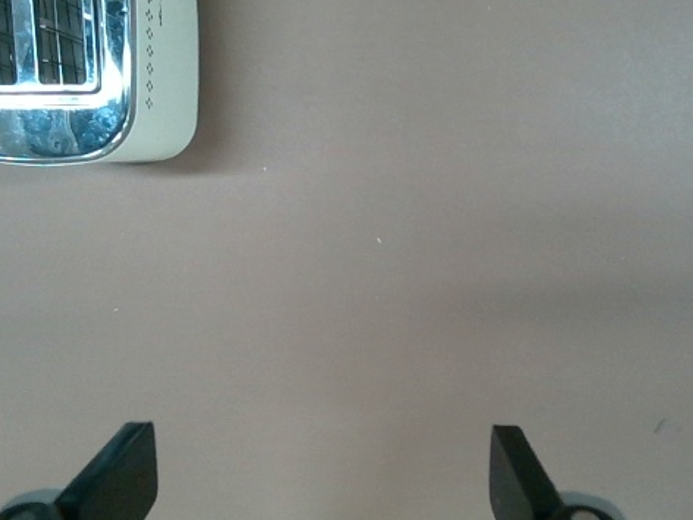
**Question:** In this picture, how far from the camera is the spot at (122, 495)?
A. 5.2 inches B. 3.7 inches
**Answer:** A. 5.2 inches

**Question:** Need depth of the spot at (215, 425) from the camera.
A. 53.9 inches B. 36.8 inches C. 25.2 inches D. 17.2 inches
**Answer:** C. 25.2 inches

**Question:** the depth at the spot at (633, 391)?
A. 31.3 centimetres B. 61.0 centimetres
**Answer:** B. 61.0 centimetres

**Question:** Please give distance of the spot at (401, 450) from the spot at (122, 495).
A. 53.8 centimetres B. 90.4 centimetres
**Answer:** A. 53.8 centimetres

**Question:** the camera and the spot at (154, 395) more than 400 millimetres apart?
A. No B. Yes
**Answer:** B. Yes

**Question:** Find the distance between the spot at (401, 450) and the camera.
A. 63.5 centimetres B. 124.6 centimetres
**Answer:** A. 63.5 centimetres

